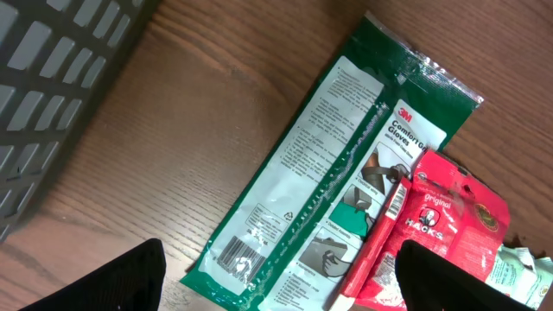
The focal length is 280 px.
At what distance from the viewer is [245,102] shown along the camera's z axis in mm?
268

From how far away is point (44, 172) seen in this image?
0.722 ft

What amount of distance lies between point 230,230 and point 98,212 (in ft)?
0.411

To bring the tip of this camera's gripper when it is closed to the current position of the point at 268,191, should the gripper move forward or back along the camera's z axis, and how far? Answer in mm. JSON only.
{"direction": "forward", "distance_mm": 161}

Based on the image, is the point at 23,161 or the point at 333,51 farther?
the point at 333,51

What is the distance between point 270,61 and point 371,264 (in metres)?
0.213

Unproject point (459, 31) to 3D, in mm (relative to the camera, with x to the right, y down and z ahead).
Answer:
(183, -126, 281)

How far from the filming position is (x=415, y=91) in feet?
0.870

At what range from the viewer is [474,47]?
0.283m

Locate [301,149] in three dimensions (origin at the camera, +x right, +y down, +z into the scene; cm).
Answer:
(2.1, -0.6, 25.7)

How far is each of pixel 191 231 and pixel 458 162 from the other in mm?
276

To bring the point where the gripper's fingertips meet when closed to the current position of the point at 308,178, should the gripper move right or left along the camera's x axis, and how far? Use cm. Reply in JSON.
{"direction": "right", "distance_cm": 2.7}

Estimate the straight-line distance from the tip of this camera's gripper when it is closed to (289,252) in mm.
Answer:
172

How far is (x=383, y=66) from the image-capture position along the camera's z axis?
264 millimetres

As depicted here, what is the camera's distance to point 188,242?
0.268 metres

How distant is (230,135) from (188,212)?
84 mm

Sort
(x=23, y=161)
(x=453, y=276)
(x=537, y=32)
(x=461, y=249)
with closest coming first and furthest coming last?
(x=453, y=276) → (x=23, y=161) → (x=461, y=249) → (x=537, y=32)

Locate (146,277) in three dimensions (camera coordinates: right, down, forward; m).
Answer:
(-0.041, 0.038, 0.087)

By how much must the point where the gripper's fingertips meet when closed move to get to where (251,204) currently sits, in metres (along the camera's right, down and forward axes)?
(-0.025, 0.011, 0.163)

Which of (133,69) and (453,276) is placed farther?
(133,69)

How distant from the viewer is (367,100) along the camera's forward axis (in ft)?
0.857

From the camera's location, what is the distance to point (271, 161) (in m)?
0.259

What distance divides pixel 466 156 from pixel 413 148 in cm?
6.7

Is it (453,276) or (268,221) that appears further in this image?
(268,221)

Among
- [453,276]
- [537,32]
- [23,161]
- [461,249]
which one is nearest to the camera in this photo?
[453,276]

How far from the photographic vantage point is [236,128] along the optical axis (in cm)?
26.8

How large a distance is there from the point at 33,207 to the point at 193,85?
185mm
